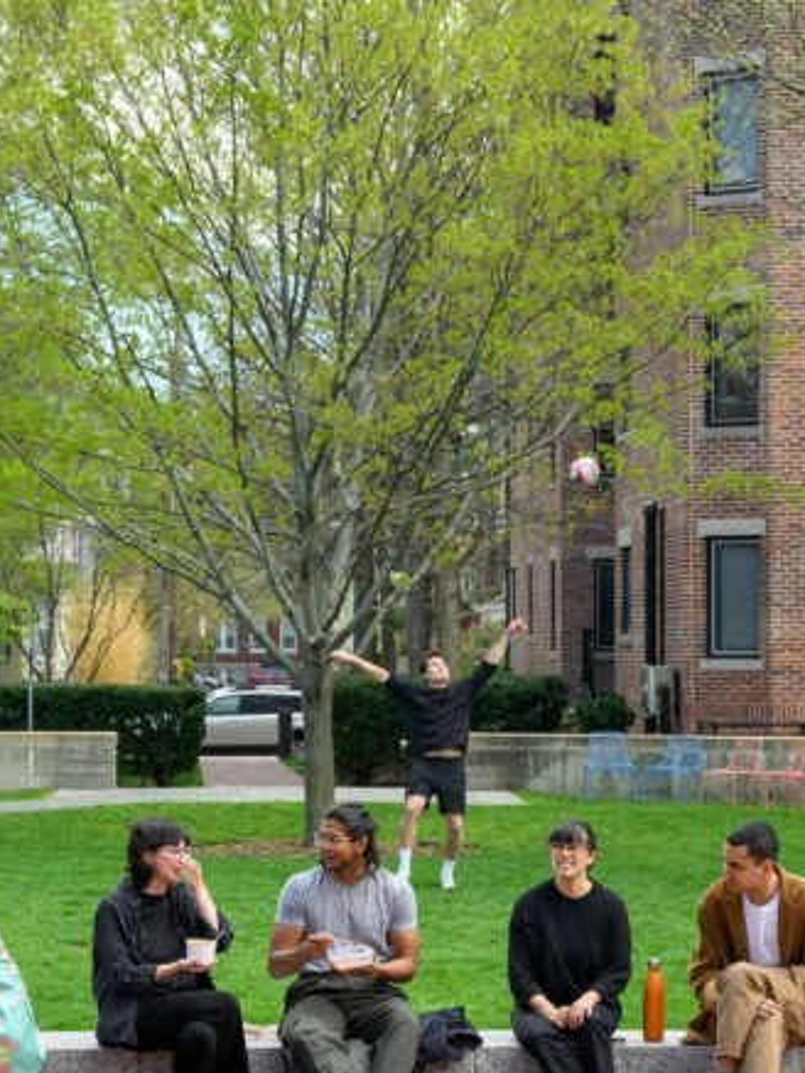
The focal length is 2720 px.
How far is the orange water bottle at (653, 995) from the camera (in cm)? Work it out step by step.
Opposite edges: (654, 957), (653, 1044)
Physical size ≈ 35.1 cm
Size in pixels = √((654 − 653)² + (1044 − 957)²) = 87 px
Distance from the camera = focal length × physical size / size in pixels = 2720 × 35.1 / 87 = 1097.4 cm
